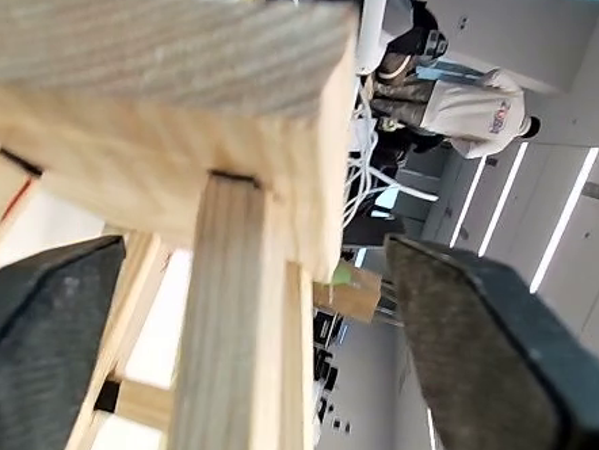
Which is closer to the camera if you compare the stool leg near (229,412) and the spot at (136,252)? The stool leg near (229,412) is nearer the lens.
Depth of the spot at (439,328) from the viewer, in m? 0.081 m or so.
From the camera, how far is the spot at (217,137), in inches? The spot at (217,137) sits about 2.8 in away.
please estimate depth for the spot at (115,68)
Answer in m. Roughly 0.065 m from the viewpoint.
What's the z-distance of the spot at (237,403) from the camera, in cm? Depth: 7.0 cm.
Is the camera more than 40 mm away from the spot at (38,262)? Yes.
